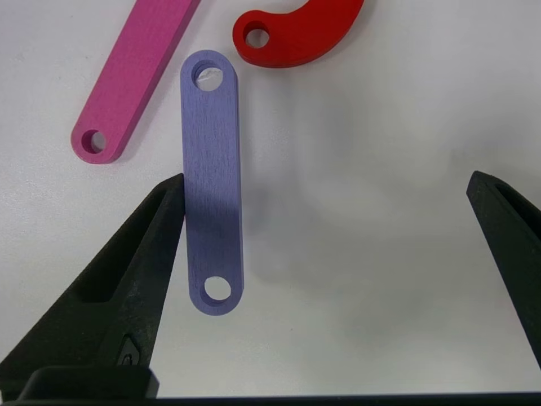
How far away from the viewer does the red C-curve near <298, 34> sit? Give it in cm. Reply in plain English. Somewhere near 13.7 cm.
How far does the short purple strip near <211, 180> lie from the point of view of this shot? Give it in cm. Reply in plain English. 12.0 cm.
Grasp planning: width of the short purple strip near <211, 180>? Give it in cm. Reply in plain English. Something like 1.9 cm.
real length of the short purple strip near <211, 180>? Give it in cm. Reply in plain English. Approximately 8.6 cm.
